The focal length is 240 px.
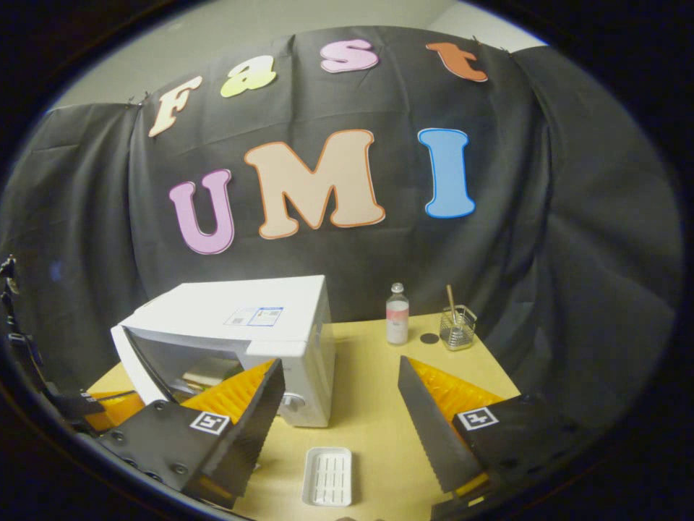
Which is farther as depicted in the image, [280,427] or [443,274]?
[443,274]

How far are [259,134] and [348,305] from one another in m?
0.65

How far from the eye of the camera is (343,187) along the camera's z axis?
59.5 cm

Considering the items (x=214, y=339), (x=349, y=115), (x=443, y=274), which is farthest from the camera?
(x=443, y=274)

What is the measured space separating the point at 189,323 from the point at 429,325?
2.108ft

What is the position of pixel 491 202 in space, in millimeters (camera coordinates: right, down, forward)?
(441, -203, 588)

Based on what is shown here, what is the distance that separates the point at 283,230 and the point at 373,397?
1.775 feet

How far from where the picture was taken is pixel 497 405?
6.4cm

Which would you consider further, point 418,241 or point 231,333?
point 418,241

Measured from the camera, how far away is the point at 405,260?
26.09 inches

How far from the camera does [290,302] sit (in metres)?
0.40

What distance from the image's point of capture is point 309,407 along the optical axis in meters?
0.29

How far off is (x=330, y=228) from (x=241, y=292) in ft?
1.02

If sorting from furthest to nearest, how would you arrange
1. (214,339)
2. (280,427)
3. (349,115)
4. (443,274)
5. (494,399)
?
1. (443,274)
2. (349,115)
3. (280,427)
4. (214,339)
5. (494,399)

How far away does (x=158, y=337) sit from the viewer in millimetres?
292

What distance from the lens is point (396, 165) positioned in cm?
57.1

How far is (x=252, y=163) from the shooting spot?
58.0 cm

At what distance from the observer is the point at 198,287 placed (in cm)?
50.0

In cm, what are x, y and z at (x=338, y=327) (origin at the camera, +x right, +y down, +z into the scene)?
(-2.5, 24.1, 71.5)

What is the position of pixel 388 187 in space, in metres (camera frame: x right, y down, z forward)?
(0.113, -0.224, 0.593)

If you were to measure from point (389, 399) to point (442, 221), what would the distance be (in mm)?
537

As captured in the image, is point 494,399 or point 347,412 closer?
point 494,399

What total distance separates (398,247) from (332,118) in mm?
459
